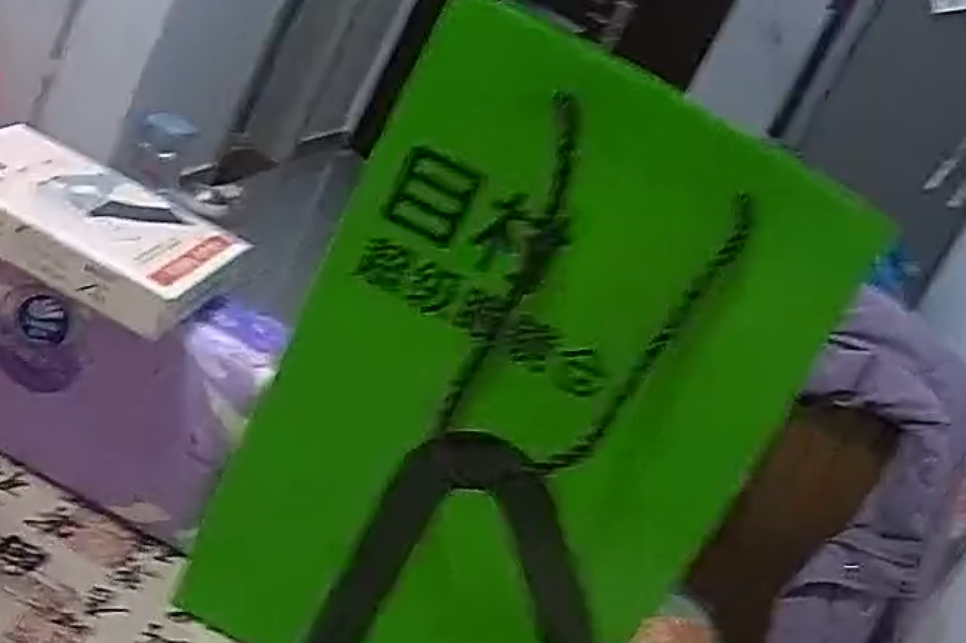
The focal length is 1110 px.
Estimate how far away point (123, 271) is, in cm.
42.4
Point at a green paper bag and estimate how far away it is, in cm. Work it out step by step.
Location: (569, 313)
Edge pixels: (315, 283), (719, 518)
Span in pixels = √((719 - 315)² + (518 - 283)²) = 467 px
Physical span ≈ 17.5 cm
Depth = focal length · physical span / span in pixels = 1110 · 17.5 / 467 = 41.6 cm
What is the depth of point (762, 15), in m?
4.19
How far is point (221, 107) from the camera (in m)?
3.24
